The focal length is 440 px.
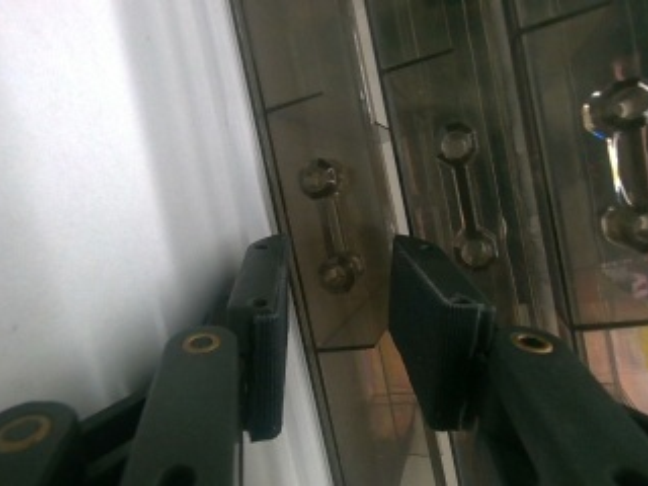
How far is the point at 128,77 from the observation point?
82 millimetres

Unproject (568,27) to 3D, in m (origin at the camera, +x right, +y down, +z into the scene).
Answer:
(0.054, -0.048, 0.101)

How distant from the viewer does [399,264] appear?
0.293 ft

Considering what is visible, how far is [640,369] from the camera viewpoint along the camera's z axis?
0.315 ft

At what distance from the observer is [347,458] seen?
0.12 m

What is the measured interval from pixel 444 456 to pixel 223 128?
0.10 m

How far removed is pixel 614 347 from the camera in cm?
10.2

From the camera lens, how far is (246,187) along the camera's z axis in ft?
0.39

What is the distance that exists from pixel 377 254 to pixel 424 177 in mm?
23

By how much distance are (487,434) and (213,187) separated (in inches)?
2.97

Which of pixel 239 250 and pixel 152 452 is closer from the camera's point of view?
pixel 152 452

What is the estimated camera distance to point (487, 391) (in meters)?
0.07

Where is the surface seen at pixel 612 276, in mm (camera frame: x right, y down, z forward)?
(66, 8, 104)

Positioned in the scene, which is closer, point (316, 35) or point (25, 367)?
point (25, 367)

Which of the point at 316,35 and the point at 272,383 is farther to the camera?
the point at 316,35

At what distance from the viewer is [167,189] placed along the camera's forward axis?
8.8cm

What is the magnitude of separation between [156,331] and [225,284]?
0.02 meters

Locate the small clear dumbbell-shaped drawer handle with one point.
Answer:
[329, 223]
